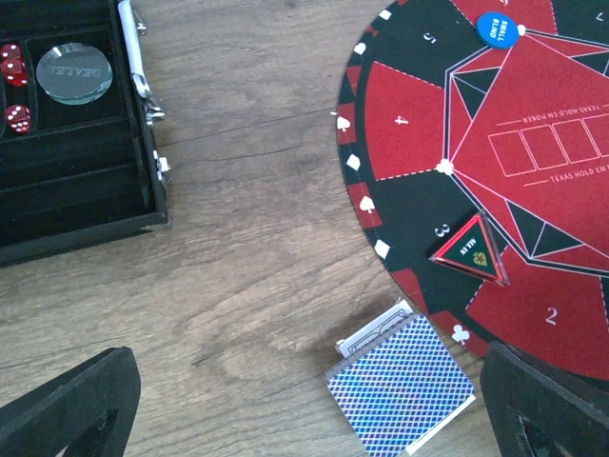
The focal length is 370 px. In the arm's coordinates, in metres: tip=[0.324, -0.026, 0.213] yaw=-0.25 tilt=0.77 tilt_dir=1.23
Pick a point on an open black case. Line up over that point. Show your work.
Open black case: pixel (76, 190)
Spot straight below the gripper: (286, 363)
Offset right in the picture: about -0.170 m
Offset up in the picture: about 0.130 m
Picture right, in the arm's axes = (cos(yaw), sin(yaw)) = (cos(-0.25), sin(-0.25)) = (0.969, -0.247)
Picture up, in the arm's axes = (-sin(yaw), cos(yaw)) = (0.247, 0.969)
Move = offset right * picture right + offset up * picture up = -0.170 * (0.969, -0.247) + 0.130 * (0.247, 0.969) = (-0.133, 0.168) m
New position = tip + move = (0.324, -0.026) + (-0.133, 0.168) = (0.191, 0.142) m
Distance to move = sqrt((-0.133)^2 + 0.168^2) = 0.214 m
Lined up before moving (within 0.02 m)? 0.214 >= 0.02, so no
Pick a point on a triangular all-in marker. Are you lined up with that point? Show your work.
Triangular all-in marker: pixel (471, 249)
Spot straight below the gripper: (286, 363)
Offset right in the picture: about 0.159 m
Offset up in the picture: about 0.092 m
Picture right, in the arm's axes = (cos(yaw), sin(yaw)) = (cos(-0.25), sin(-0.25)) = (0.969, -0.247)
Picture up, in the arm's axes = (-sin(yaw), cos(yaw)) = (0.247, 0.969)
Move = offset right * picture right + offset up * picture up = 0.159 * (0.969, -0.247) + 0.092 * (0.247, 0.969) = (0.177, 0.050) m
New position = tip + move = (0.324, -0.026) + (0.177, 0.050) = (0.501, 0.024) m
Distance to move = sqrt(0.177^2 + 0.050^2) = 0.184 m
Lined up (within 0.02 m)? 0.184 >= 0.02, so no
